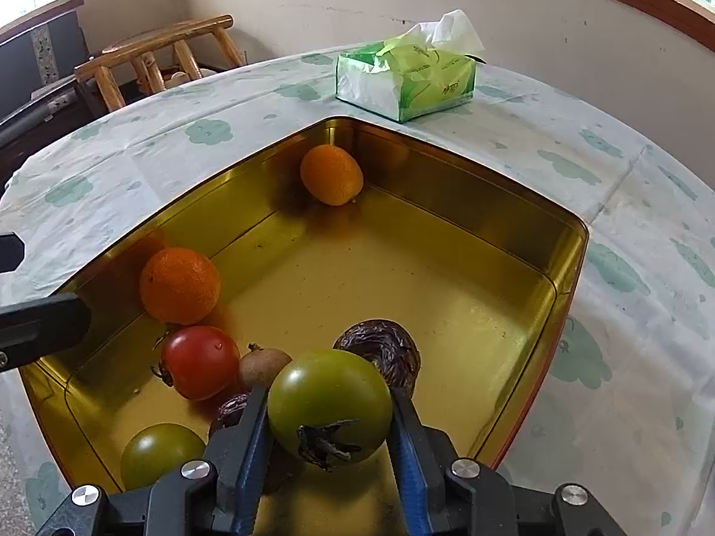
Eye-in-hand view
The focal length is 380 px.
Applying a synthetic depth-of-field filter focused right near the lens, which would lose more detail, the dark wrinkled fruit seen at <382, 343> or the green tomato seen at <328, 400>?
the dark wrinkled fruit
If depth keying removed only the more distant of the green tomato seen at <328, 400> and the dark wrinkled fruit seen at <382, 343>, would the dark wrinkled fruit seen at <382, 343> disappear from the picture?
yes
